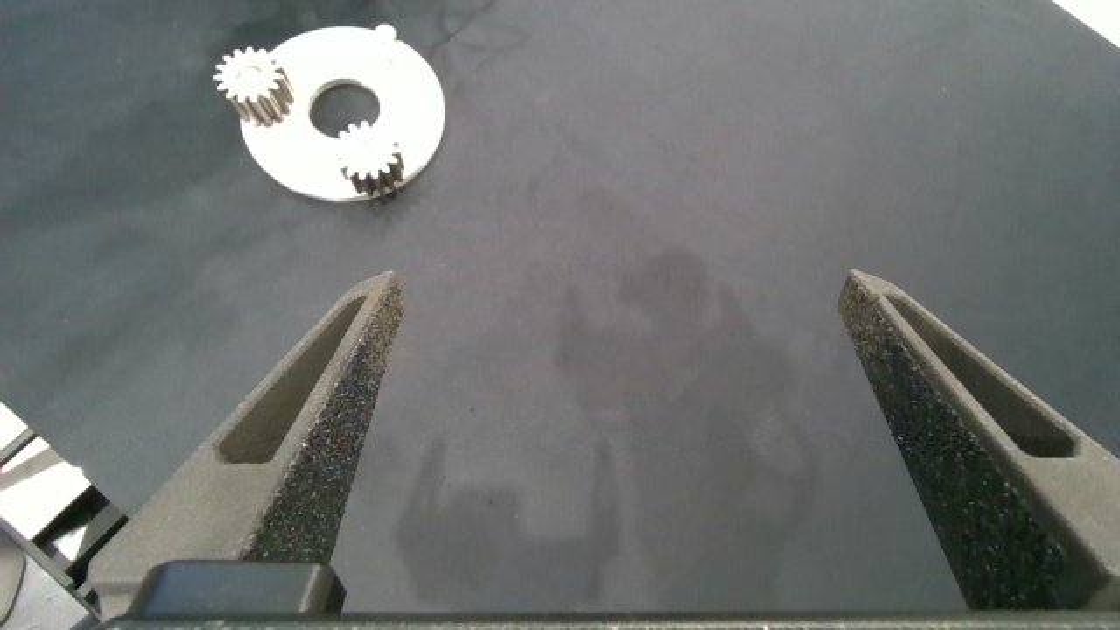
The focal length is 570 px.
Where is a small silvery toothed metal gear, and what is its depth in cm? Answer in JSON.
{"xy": [273, 81], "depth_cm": 37.5}
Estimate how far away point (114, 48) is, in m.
0.403
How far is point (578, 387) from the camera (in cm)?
37.8
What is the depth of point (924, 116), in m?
0.472
